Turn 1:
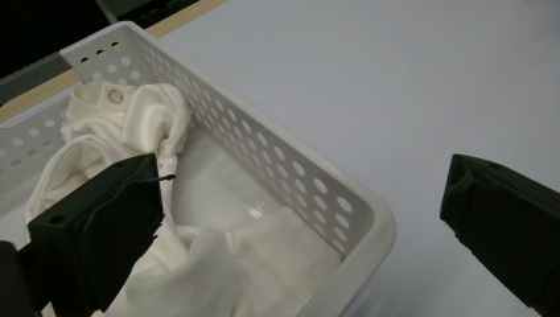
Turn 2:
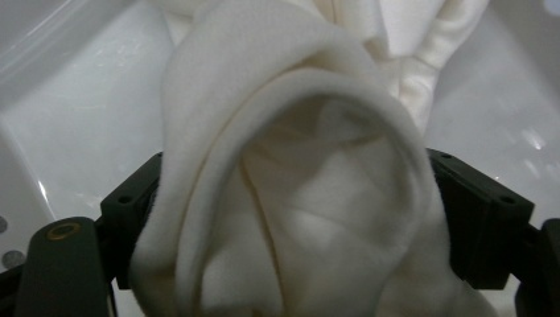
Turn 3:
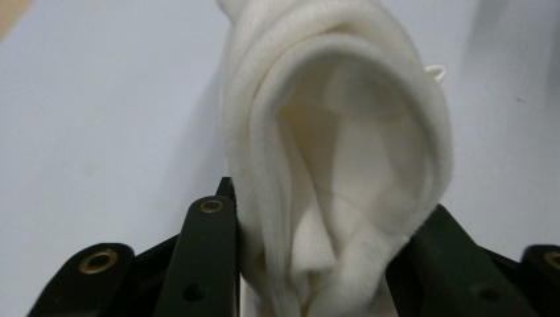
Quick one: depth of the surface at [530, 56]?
I'd say 179mm.
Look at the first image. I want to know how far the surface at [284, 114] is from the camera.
Roughly 269mm from the viewpoint.
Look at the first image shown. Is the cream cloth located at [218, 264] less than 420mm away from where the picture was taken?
yes
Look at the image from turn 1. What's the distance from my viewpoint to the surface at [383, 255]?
Around 104mm.
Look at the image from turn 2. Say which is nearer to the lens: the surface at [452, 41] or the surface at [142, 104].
It looks like the surface at [452, 41] is nearer.
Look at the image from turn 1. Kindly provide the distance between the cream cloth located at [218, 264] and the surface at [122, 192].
It's about 119mm.
